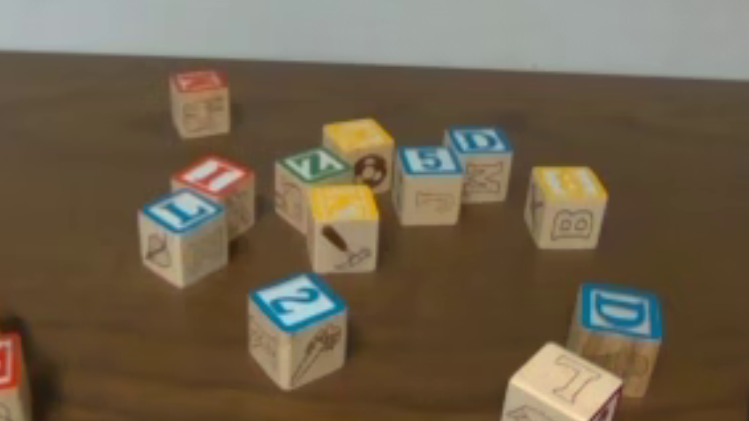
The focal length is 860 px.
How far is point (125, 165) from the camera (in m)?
0.490
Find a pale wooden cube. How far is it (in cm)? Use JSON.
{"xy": [562, 393], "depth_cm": 30.0}
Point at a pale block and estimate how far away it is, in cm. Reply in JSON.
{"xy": [615, 340], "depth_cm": 32.8}
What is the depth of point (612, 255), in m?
0.426
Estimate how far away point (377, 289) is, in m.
0.398
